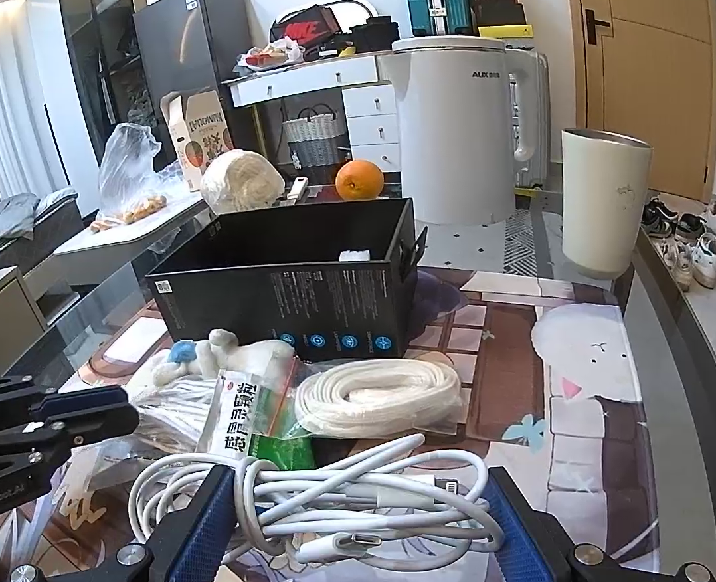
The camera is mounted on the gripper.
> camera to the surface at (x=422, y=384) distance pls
0.206 metres
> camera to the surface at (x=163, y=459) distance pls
0.125 metres
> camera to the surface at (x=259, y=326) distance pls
0.266 metres
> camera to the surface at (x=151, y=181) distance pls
1.215 metres
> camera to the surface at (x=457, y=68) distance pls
0.376 metres
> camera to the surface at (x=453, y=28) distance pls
1.604 metres
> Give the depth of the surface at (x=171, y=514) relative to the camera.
0.081 metres
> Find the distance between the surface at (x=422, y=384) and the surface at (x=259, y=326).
0.118 metres
